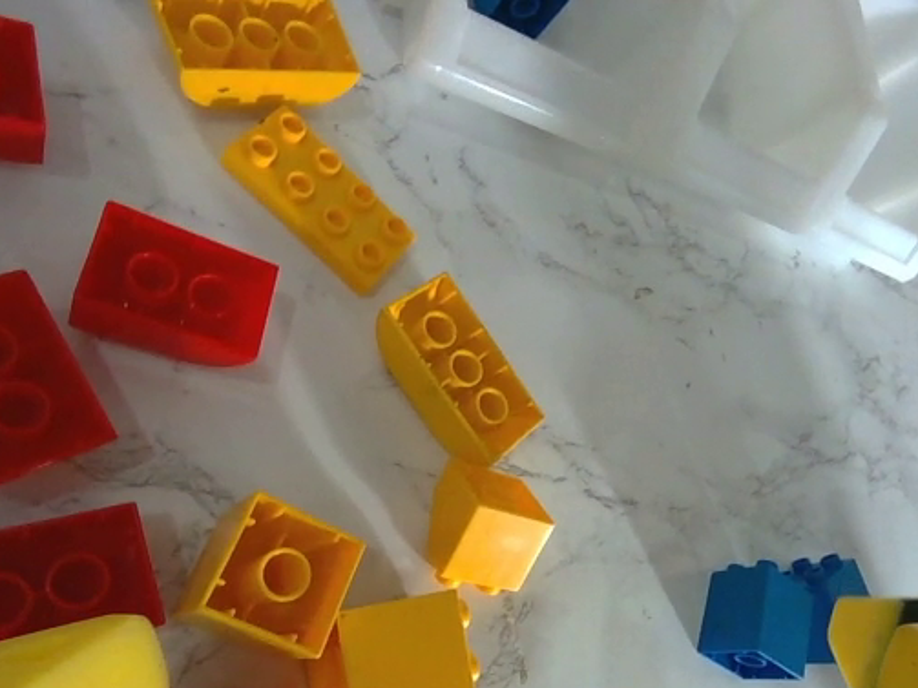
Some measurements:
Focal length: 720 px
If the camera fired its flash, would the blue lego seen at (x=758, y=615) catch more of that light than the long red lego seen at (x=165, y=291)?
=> no
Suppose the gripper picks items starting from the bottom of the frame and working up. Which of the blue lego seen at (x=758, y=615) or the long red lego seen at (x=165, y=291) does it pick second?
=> the long red lego
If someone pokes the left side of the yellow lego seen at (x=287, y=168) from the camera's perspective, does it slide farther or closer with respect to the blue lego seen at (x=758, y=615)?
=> closer
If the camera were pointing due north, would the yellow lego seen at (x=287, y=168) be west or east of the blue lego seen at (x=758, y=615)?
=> west
